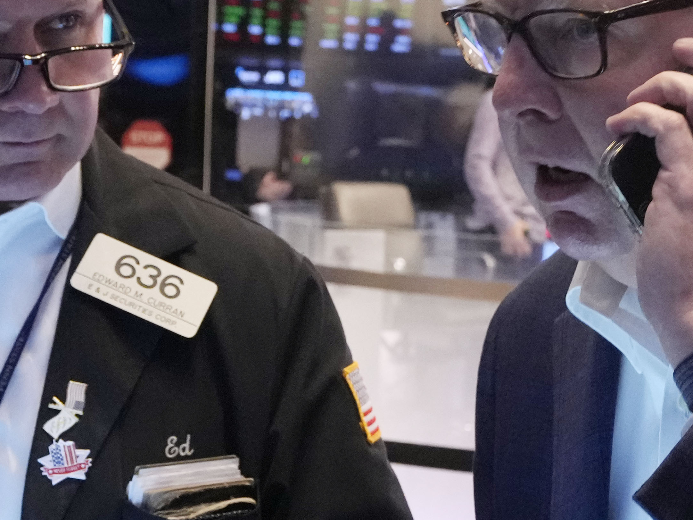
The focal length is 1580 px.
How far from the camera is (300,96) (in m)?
5.18

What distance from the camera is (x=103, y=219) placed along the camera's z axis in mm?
1779

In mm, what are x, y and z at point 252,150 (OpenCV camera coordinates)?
(-311, -358, 5214)

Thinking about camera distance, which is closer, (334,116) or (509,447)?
(509,447)

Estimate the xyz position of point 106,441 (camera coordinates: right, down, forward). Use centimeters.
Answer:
(-25, 19, 164)

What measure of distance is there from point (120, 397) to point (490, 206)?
11.2 ft

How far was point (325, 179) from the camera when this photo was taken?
17.0ft

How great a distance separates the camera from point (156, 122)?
5.14 m

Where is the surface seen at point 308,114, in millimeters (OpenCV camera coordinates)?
(-128, -469, 5183)

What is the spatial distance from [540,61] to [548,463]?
41 centimetres

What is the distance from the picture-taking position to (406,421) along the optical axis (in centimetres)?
508

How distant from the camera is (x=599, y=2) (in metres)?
1.48

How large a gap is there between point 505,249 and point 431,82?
59 cm

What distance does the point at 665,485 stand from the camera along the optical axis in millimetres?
1214

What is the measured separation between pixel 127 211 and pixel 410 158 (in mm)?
3351

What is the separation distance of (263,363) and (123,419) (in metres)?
0.17

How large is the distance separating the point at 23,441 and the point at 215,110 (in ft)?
11.9

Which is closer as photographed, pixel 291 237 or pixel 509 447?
pixel 509 447

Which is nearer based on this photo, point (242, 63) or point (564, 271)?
point (564, 271)

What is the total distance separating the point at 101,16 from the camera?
1805 mm

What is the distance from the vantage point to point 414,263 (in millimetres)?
5098
